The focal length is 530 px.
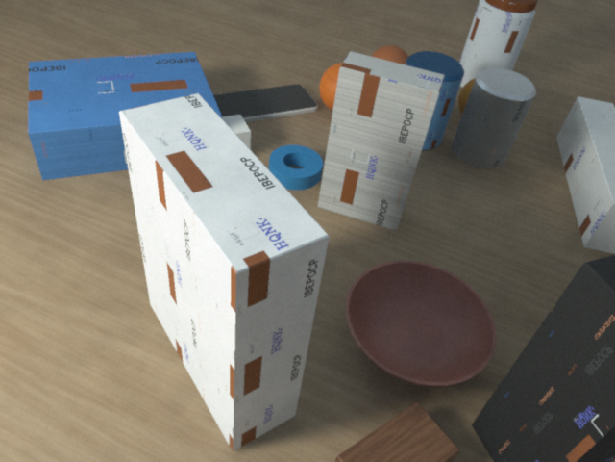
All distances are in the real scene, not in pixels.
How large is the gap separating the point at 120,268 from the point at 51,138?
16.8 cm

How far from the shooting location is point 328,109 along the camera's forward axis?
2.525 ft

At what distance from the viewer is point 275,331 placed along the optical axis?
0.321m

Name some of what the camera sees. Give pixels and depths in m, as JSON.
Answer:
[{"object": "phone", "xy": [266, 103], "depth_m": 0.748}, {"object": "bowl", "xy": [420, 323], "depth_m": 0.505}, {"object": "box", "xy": [94, 102], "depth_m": 0.605}]

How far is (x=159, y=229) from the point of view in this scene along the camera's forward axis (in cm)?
36.5

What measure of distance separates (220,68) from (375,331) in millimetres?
514

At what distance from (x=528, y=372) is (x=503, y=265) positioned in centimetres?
23.3

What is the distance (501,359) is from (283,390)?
0.222 metres

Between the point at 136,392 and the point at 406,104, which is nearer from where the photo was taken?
the point at 136,392

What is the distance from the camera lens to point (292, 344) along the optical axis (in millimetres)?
345

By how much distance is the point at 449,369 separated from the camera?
46.6 cm

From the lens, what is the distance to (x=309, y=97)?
771mm

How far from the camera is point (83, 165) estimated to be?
600mm

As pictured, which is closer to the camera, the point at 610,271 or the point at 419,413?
the point at 610,271

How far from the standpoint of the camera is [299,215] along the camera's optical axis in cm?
29.5

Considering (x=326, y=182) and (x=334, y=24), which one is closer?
(x=326, y=182)

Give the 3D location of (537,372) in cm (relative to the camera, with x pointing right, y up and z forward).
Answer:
(15.3, -9.4, 35.3)

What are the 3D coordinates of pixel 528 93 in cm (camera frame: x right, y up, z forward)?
(26.4, 16.3, 63.4)
